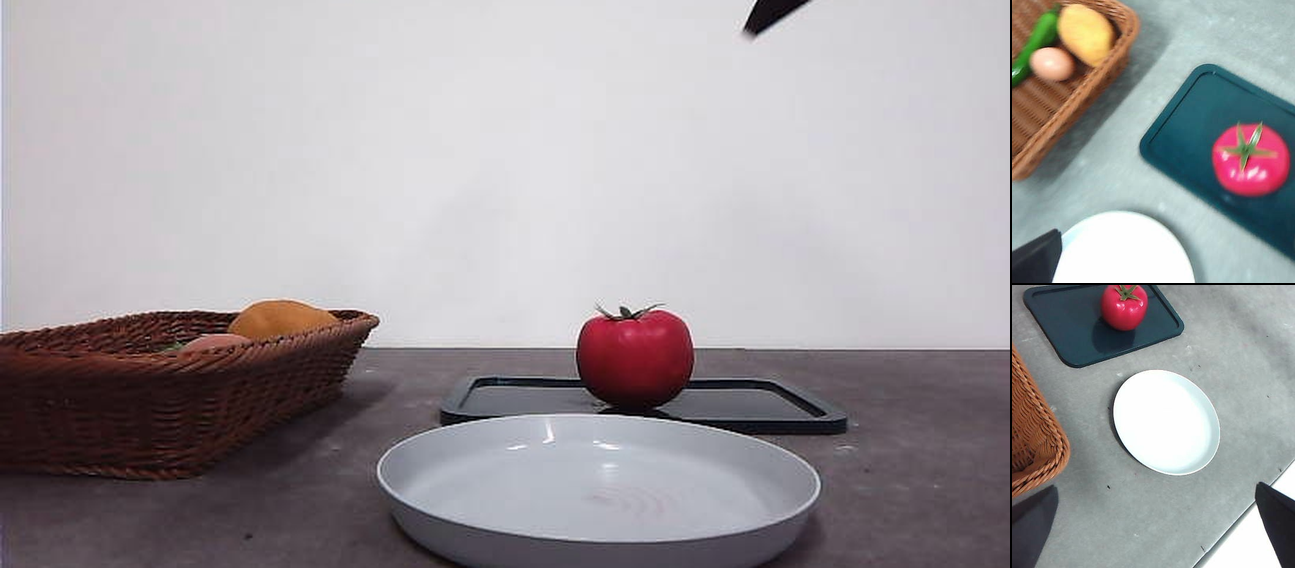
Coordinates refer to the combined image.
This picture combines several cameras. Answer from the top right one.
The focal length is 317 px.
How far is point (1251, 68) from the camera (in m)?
0.422
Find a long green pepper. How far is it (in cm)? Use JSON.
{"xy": [1025, 53], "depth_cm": 42.9}
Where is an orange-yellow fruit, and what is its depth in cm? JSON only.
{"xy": [1085, 32], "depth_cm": 39.0}
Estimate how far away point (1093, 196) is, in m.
0.403
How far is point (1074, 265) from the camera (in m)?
0.377
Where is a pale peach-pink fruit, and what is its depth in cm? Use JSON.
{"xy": [1051, 63], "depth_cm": 40.9}
